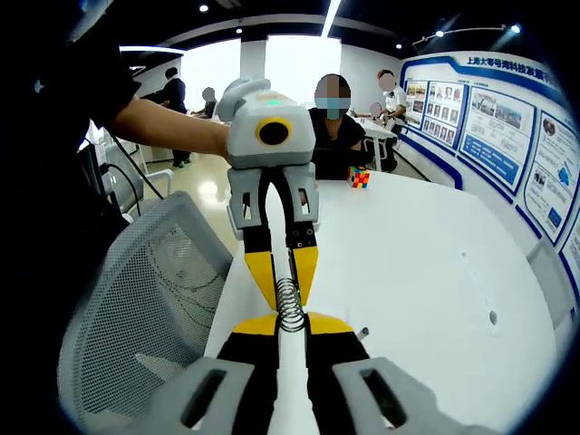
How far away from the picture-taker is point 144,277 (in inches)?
8.07

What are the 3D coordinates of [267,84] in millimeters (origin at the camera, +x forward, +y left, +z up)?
(143, 24, 130)

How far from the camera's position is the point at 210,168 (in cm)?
261.7

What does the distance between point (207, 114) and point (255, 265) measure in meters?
3.975

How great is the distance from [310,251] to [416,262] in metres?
0.342

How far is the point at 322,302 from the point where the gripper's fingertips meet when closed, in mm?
184

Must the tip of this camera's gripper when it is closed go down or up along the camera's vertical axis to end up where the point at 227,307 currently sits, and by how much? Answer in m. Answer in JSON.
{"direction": "down", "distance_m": 0.072}

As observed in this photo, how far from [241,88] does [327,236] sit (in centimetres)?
34.3

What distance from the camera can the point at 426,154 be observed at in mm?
2671

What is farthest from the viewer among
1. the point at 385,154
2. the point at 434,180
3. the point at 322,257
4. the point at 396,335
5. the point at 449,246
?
the point at 434,180

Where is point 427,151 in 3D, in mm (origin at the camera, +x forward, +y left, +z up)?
(2637, -2401, 1297)

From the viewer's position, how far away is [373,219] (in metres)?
0.476

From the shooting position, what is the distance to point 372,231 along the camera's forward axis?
1.440ft

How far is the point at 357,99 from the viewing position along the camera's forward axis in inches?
140.30

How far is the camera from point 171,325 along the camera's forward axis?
0.222 meters

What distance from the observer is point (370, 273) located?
1.116ft

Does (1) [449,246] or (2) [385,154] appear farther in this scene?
(2) [385,154]

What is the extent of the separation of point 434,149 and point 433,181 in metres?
0.573

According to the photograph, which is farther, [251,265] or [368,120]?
[368,120]

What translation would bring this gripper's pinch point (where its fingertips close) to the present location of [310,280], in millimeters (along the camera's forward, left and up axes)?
(17, -9, 18)

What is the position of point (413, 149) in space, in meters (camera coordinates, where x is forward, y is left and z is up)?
(3.070, -2.405, 1.482)

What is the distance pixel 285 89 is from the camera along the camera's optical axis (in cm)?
361.1

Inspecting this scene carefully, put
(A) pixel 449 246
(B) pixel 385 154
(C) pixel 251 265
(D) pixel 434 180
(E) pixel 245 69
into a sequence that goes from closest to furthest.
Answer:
1. (C) pixel 251 265
2. (A) pixel 449 246
3. (B) pixel 385 154
4. (D) pixel 434 180
5. (E) pixel 245 69

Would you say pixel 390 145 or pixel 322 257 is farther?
pixel 390 145

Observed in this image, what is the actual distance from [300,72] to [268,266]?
15.413 ft

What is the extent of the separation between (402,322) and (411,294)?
0.065 metres

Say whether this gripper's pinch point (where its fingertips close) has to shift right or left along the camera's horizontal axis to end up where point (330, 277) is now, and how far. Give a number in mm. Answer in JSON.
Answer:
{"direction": "right", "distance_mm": 63}
